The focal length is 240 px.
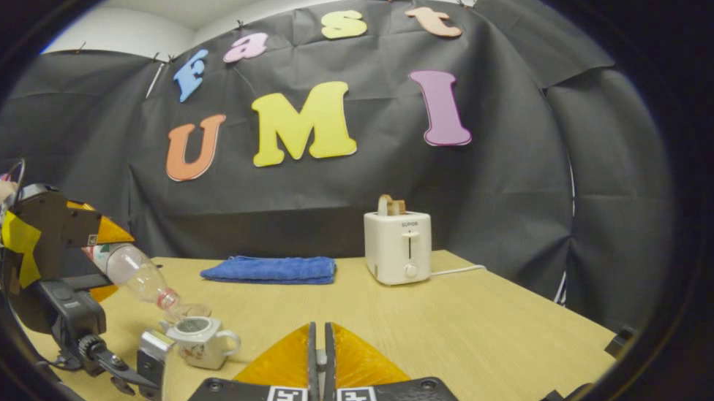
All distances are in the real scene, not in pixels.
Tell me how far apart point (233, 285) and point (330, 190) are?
1.389 ft

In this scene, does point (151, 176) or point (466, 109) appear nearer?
point (466, 109)

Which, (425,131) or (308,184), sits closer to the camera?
(425,131)

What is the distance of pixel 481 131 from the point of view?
25.21 inches

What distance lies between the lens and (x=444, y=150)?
2.172ft

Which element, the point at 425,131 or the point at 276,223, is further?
the point at 276,223

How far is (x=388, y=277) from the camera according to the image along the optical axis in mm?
474

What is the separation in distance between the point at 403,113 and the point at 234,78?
0.75 m

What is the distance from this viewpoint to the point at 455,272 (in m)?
0.52

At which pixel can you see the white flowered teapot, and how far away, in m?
(203, 335), 0.169 m

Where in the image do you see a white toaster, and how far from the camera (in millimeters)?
[396, 248], 468 millimeters

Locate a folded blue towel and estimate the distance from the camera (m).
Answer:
(268,269), 0.535 m

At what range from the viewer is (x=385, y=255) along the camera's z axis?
477 millimetres

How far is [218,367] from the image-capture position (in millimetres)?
167

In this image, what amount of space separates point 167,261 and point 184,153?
52.7cm

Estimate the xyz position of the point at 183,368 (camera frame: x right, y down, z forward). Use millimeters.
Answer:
(-202, 228, 147)

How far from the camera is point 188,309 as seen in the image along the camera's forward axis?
30.7 centimetres

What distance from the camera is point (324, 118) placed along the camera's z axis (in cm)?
73.2

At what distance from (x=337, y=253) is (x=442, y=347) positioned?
0.52m

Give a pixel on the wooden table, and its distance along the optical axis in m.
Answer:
[475, 331], 0.254 m

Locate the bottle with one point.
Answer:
(138, 277)

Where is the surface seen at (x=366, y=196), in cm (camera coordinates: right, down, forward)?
(3.0, -1.5, 70.5)
